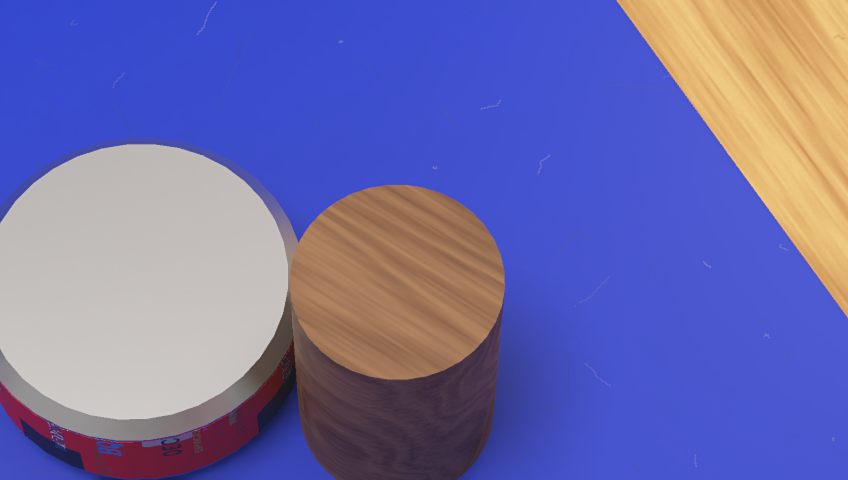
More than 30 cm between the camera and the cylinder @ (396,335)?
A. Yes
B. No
A
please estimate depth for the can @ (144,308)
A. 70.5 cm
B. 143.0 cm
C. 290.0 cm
A
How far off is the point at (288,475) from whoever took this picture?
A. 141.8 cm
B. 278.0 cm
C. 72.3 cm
C
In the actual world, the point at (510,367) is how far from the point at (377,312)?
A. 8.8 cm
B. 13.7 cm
A
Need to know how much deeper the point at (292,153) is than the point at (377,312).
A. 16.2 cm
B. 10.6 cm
B
